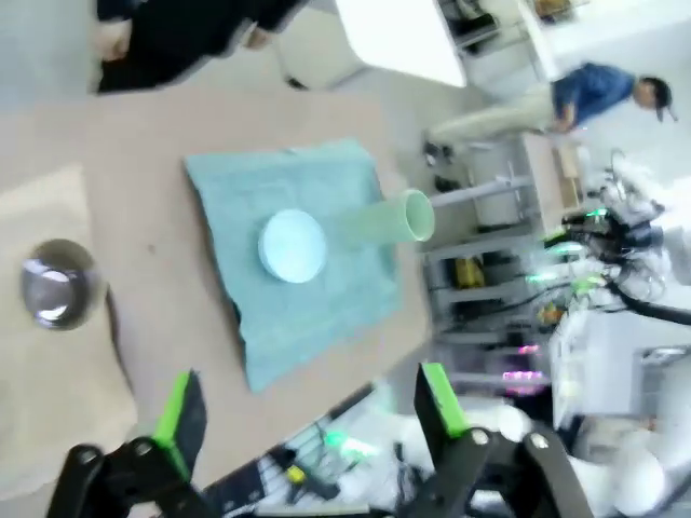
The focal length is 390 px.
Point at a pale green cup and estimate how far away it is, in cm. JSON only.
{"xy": [402, 218], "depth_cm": 62.2}
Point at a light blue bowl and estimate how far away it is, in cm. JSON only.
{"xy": [292, 240], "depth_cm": 59.7}
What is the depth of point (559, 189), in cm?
224.6
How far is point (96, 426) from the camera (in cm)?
40.2
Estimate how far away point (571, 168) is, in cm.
248.8
